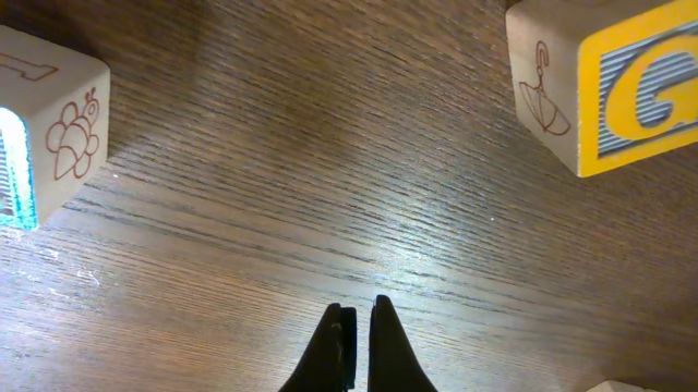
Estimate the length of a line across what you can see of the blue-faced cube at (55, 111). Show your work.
Physical size ≈ 3.7 cm
Opposite edges: (55, 45), (55, 210)
Size in the image = 210 - 45 = 165 px
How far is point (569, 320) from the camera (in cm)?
15.8
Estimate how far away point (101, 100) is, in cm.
8.5
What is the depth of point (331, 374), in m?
0.064
